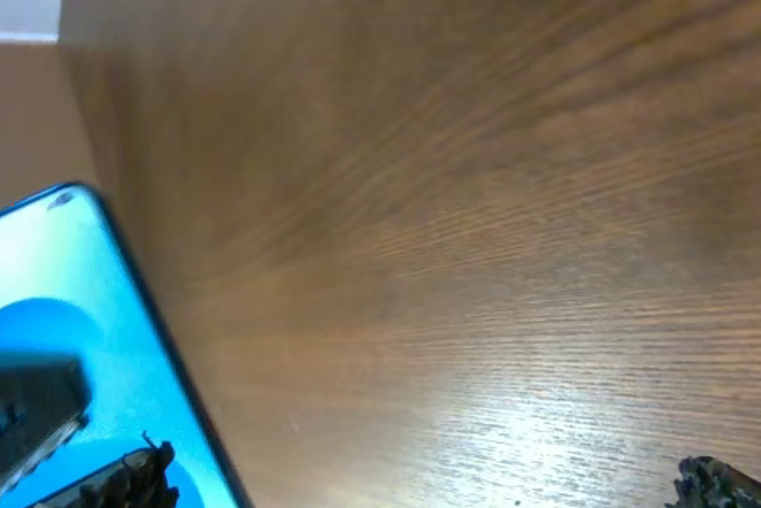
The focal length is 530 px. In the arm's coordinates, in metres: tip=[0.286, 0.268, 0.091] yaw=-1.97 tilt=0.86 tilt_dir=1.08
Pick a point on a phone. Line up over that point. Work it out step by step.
Phone: at (31, 295)
Where the gripper would land: (676, 330)
Gap right in the image: about -0.128 m
Gap up in the image: about 0.010 m
Image right, in the arm's axes = (cos(yaw), sin(yaw)) = (cos(-1.97), sin(-1.97)) = (-0.389, -0.921)
Image up, in the arm's axes = (-sin(yaw), cos(yaw)) = (0.921, -0.389)
Move = gap right * image right + gap up * image up = -0.128 * (-0.389, -0.921) + 0.010 * (0.921, -0.389) = (0.059, 0.114) m
Target = tip + move = (0.286, 0.268) + (0.059, 0.114) = (0.345, 0.382) m
Distance to move = sqrt(0.059^2 + 0.114^2) = 0.128 m
Lined up before the move (within 0.02 m)? 0.128 >= 0.02, so no
